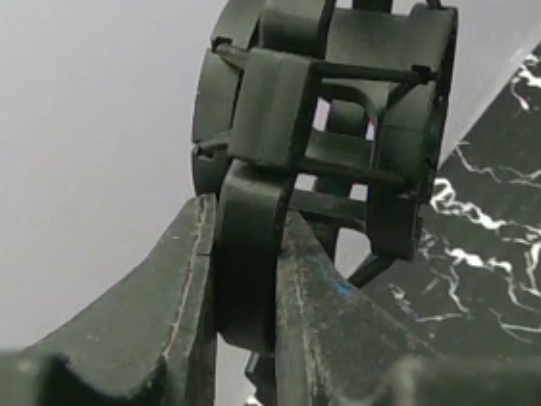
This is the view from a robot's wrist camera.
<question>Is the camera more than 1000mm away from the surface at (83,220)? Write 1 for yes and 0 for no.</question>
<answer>0</answer>
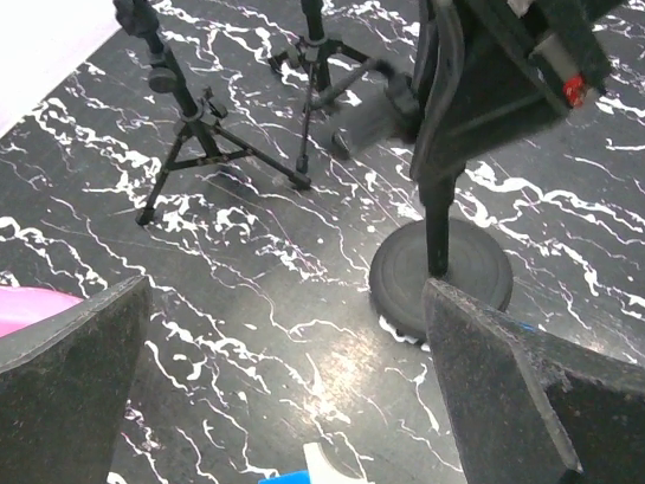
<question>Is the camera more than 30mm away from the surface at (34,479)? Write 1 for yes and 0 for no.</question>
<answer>1</answer>
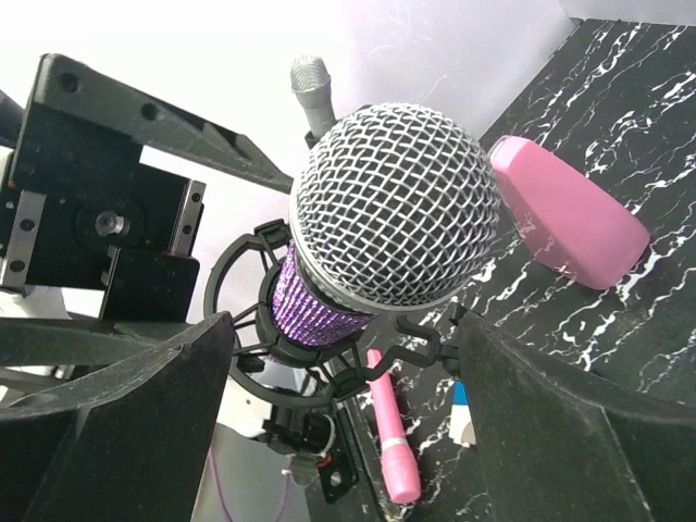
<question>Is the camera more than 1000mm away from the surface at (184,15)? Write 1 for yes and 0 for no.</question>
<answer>0</answer>
